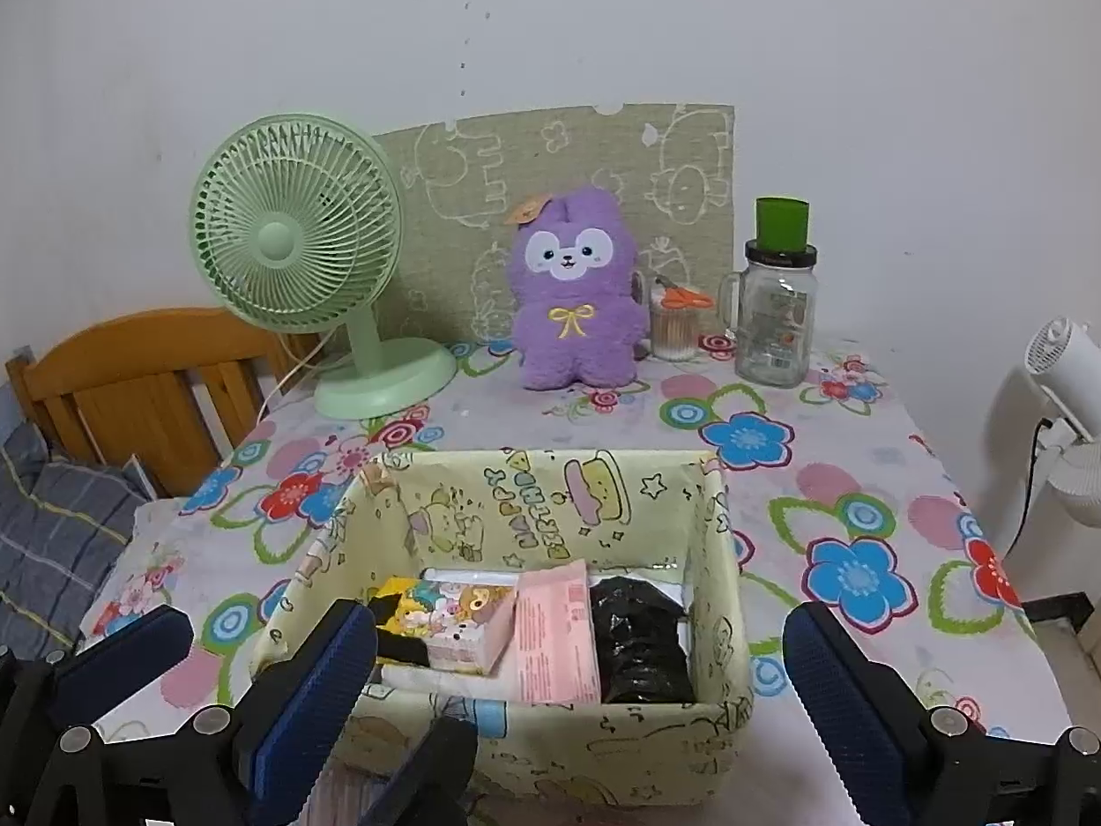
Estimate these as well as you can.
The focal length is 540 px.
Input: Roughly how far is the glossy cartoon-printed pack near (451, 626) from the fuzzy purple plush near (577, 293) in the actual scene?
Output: Close to 37.1 cm.
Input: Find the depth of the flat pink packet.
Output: 25.6 cm or so.
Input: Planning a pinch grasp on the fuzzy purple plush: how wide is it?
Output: Probably around 12.5 cm.
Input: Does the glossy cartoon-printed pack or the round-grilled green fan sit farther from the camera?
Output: The round-grilled green fan, it's more distant.
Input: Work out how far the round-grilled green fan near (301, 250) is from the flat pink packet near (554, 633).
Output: Looks like 37.6 cm.
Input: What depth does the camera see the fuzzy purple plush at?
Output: The fuzzy purple plush sits about 51.8 cm away.
